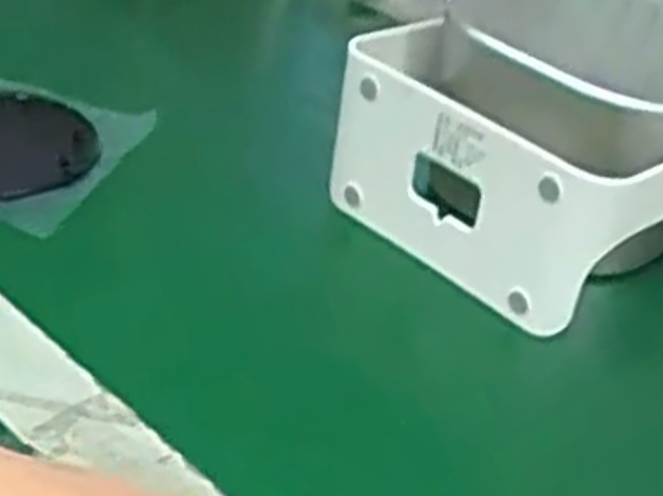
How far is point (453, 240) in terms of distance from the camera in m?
0.509

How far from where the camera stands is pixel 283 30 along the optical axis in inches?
36.81

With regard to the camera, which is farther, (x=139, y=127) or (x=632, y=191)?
(x=139, y=127)

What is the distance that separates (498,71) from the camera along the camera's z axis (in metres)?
0.522

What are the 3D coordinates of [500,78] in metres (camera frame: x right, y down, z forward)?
(0.080, -0.080, 0.524)

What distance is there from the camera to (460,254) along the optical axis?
19.85 inches

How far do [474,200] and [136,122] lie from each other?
196 millimetres

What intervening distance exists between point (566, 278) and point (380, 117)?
0.375 ft

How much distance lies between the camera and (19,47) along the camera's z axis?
1274 millimetres

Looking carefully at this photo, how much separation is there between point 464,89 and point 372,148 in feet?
0.186

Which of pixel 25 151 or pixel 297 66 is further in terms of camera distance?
pixel 297 66

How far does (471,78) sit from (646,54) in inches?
4.91

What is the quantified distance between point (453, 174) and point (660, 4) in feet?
0.598

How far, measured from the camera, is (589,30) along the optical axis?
0.593 m

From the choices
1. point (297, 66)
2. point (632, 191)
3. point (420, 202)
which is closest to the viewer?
point (632, 191)

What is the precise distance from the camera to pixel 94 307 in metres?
0.573

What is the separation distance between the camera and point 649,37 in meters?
0.598

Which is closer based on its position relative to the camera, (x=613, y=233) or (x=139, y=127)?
(x=613, y=233)

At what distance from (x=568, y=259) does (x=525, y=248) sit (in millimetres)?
20

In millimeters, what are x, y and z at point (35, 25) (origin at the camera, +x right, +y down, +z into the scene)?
(-337, -254, 1243)

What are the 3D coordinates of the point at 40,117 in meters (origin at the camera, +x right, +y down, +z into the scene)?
(-0.154, -0.069, 0.580)

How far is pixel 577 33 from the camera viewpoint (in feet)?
1.941

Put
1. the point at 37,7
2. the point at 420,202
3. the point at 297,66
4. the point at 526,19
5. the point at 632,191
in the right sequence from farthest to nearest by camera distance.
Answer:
the point at 37,7 → the point at 297,66 → the point at 526,19 → the point at 420,202 → the point at 632,191
